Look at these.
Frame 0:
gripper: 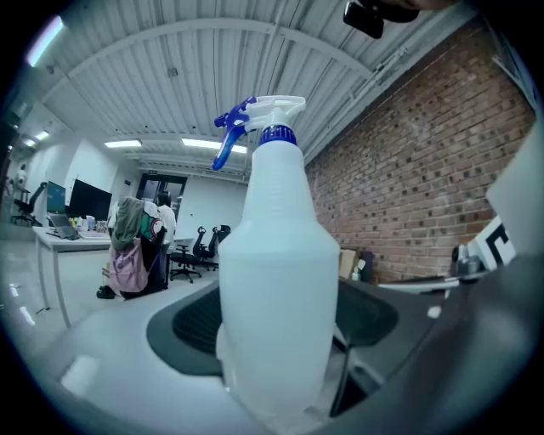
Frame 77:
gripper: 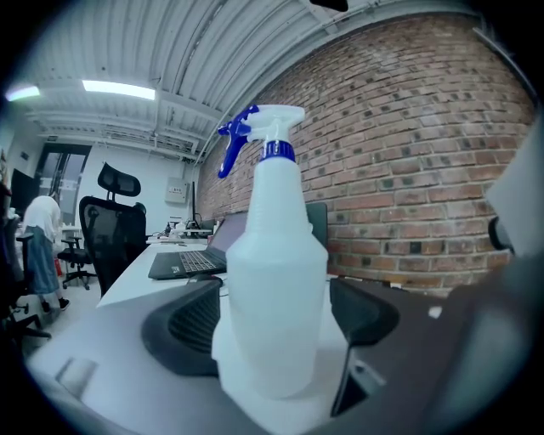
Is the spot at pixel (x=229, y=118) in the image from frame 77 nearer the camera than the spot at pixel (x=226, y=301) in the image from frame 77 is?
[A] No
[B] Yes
[A]
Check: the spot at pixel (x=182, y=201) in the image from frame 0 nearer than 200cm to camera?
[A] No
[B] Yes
[A]
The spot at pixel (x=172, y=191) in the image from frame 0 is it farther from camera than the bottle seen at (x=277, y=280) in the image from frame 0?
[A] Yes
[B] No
[A]
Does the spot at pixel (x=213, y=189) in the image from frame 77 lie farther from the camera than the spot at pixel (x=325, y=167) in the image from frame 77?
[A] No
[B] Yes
[B]
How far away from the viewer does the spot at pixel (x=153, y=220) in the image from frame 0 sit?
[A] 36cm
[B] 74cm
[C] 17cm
[B]
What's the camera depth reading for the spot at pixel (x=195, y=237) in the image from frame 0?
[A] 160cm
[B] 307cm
[B]
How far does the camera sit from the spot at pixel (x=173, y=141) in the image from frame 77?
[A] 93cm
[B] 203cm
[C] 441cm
[B]
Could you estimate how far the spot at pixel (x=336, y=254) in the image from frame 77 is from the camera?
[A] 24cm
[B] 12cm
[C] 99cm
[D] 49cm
[D]
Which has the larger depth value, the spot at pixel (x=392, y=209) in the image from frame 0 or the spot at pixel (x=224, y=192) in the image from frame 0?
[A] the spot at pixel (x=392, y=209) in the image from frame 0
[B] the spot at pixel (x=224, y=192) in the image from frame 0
[B]
